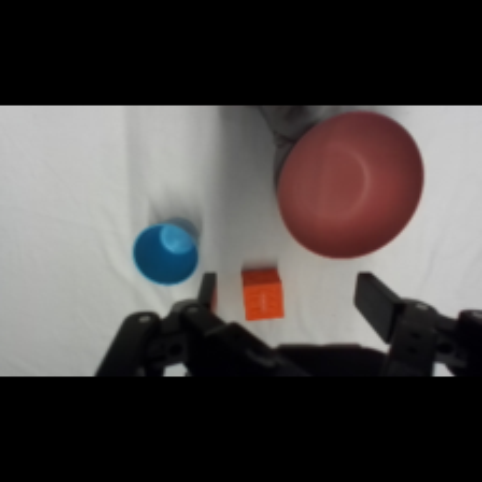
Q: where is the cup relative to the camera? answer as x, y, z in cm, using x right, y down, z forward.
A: [-11.4, 1.6, 38.3]
